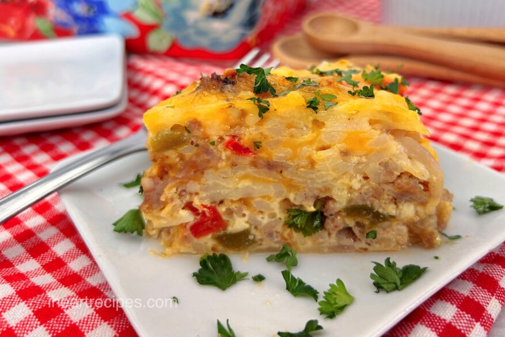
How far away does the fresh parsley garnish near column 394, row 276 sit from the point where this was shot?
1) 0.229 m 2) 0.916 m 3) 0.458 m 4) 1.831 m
1

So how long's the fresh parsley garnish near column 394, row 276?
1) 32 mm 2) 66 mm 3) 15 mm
3

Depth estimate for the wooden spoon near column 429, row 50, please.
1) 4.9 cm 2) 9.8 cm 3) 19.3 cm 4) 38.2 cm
4

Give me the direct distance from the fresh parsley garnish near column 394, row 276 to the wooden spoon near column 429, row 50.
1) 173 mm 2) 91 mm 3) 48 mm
1

